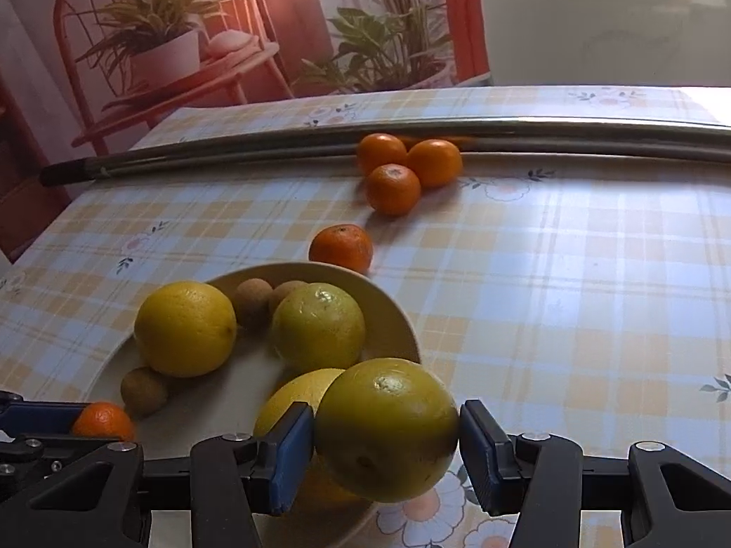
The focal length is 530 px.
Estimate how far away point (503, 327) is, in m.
0.274
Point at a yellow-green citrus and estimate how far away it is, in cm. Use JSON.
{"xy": [387, 429], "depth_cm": 13.0}
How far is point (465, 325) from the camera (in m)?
0.281
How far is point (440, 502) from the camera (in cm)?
21.1
